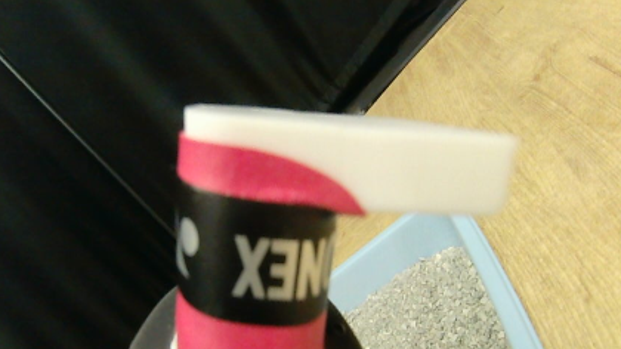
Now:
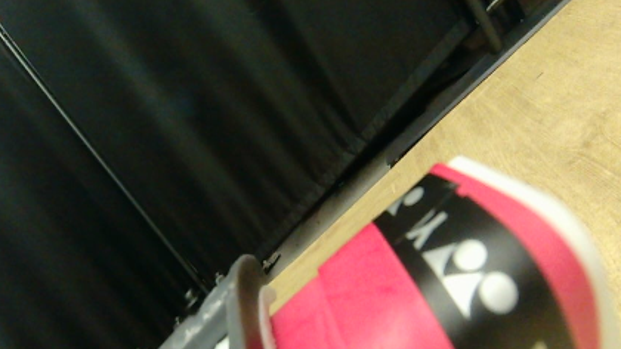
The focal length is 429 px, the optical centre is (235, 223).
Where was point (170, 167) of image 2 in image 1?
[150, 131]
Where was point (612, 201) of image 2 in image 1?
[555, 132]
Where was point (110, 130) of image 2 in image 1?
[86, 99]
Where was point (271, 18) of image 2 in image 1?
out of view
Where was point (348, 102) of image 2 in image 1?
[319, 51]
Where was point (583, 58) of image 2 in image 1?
out of view
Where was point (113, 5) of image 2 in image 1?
out of view
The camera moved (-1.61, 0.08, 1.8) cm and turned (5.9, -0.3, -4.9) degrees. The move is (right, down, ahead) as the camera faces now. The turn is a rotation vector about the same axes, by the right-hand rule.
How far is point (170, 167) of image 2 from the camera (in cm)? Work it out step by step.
In image 1: (150, 131)
Lens distortion: small
With the camera's turn undone = (150, 131) rotated by (-5.9, 0.3, 4.9) degrees = (160, 170)
Shift in x = 160 - 170 = -10 px
Pixels from centre = 160 - 235 = -75 px
Depth = (focal length * move right - pixels from centre * move ahead) / shift = (429 * (-1.61) - (-75) * 1.8) / (-10) = (-690.69 - (-135)) / (-10) = -555.69 / (-10) = 55.6 cm
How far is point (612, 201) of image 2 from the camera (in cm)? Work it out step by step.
In image 1: (555, 132)
Lens distortion: too large to triangulate
Depth: about 23.2 cm
